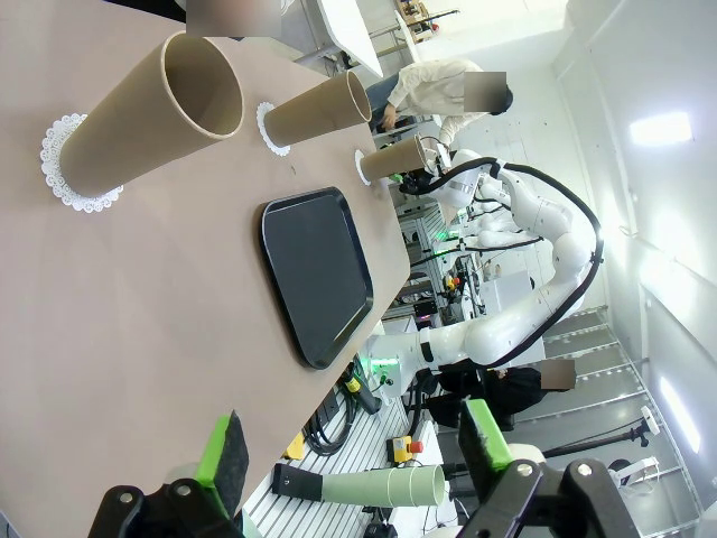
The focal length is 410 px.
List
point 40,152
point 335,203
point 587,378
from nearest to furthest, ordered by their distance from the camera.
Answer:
point 40,152
point 335,203
point 587,378

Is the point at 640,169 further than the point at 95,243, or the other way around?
the point at 640,169

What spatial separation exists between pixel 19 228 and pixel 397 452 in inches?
43.87

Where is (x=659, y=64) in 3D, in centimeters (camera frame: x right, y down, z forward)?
(240.0, -165.9, 218.5)

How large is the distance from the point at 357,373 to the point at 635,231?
3746mm

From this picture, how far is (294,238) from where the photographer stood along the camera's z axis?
2.155 ft

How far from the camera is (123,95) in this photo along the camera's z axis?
22.0 cm

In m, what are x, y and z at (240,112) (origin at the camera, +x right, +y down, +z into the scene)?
(-0.081, -0.120, 0.273)

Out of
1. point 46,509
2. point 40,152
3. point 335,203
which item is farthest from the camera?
point 335,203

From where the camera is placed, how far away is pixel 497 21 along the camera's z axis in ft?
11.331

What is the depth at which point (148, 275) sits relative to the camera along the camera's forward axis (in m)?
0.352

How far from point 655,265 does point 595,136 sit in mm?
1556

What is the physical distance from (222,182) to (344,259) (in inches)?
15.78

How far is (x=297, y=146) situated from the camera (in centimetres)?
75.9

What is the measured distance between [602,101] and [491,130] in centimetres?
134.1

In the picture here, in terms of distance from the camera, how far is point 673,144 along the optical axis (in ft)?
7.789

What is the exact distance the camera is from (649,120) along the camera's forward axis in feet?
8.615

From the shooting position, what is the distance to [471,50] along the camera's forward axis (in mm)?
3622

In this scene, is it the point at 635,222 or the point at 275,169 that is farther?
the point at 635,222

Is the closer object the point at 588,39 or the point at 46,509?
the point at 46,509

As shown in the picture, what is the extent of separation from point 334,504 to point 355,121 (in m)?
0.794

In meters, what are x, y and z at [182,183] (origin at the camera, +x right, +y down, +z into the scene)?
(-0.190, -0.106, 0.423)

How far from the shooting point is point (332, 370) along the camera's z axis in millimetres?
682
